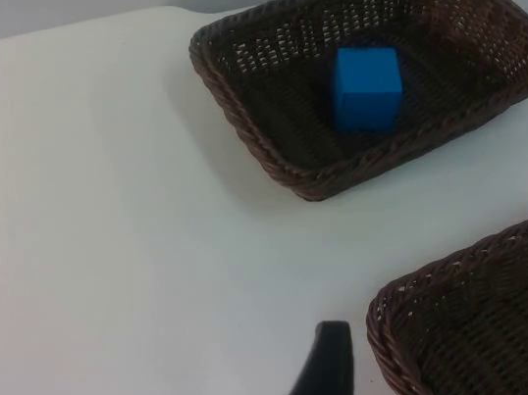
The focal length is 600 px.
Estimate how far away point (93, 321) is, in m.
0.44
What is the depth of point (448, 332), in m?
0.43
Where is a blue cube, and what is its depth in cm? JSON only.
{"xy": [368, 83], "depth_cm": 49.2}
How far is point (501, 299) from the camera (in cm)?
45.1
